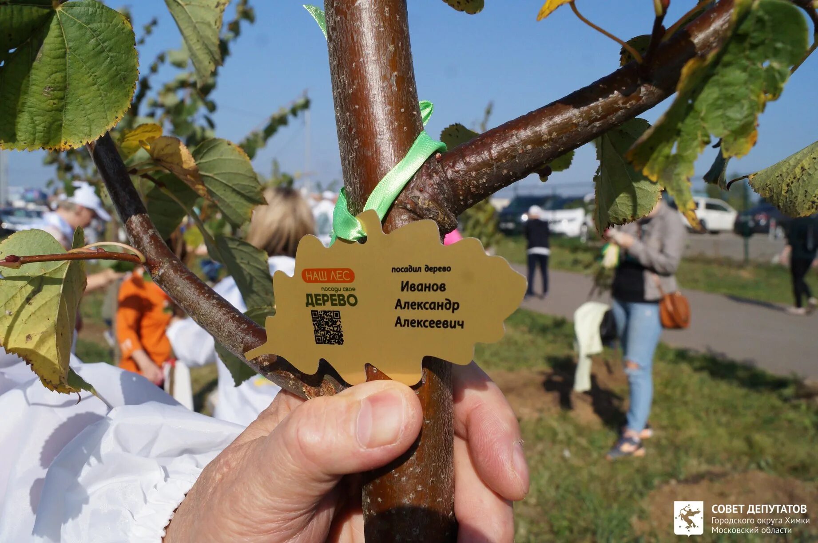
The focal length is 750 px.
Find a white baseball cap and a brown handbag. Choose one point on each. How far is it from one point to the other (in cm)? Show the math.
White baseball cap: at (88, 199), depth ≈ 369.3 cm
Brown handbag: at (673, 308), depth ≈ 375.9 cm
Offset in the image plane ≈ 297.2 cm
Depth offset = 375.9 - 369.3 = 6.6 cm
Distance = √(offset in the image plane² + depth offset²) = √(297.2² + 6.6²) = 297.3 cm
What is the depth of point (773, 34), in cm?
112.6
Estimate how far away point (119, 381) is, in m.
1.688
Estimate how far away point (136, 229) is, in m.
1.409
